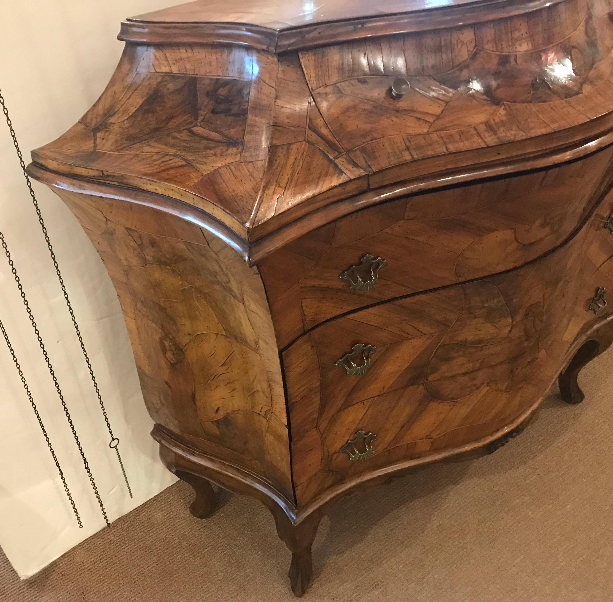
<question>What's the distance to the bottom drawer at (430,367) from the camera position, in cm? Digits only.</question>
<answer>170.9</answer>
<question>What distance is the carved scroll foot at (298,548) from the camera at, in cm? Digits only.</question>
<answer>182.0</answer>
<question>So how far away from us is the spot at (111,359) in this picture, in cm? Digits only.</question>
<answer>202.0</answer>
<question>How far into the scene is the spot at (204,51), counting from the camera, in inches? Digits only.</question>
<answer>58.4</answer>
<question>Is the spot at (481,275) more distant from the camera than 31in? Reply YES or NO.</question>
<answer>YES</answer>
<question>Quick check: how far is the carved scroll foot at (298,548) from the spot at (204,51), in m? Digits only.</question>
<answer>1.046</answer>
